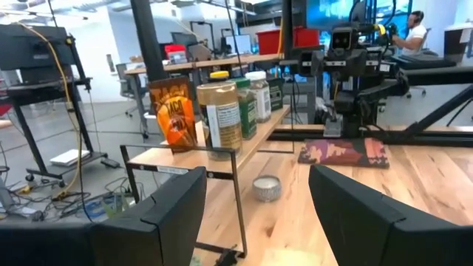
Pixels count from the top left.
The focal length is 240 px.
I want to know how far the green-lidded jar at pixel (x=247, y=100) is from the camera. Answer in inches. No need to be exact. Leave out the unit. 16
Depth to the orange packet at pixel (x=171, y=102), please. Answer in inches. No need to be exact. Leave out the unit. 16
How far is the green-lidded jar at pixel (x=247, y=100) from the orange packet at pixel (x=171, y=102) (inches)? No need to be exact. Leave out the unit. 5
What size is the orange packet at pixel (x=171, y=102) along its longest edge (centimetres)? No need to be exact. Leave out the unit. 11
